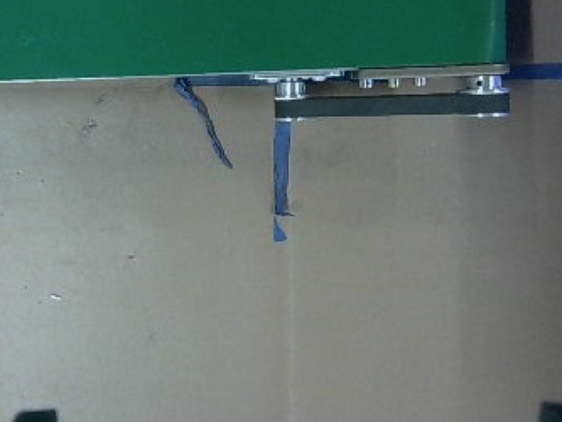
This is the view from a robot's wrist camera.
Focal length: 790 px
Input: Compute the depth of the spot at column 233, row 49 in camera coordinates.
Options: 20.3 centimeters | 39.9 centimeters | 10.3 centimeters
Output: 39.9 centimeters
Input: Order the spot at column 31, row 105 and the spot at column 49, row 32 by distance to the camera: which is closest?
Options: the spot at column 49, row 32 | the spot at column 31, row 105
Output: the spot at column 49, row 32
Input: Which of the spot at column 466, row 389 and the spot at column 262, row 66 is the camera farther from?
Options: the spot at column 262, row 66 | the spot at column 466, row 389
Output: the spot at column 466, row 389
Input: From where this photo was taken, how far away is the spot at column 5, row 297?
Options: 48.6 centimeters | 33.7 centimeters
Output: 48.6 centimeters
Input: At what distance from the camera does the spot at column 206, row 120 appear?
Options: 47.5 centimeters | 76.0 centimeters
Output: 47.5 centimeters
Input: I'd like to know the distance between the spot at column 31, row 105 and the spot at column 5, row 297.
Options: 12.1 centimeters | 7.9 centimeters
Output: 12.1 centimeters
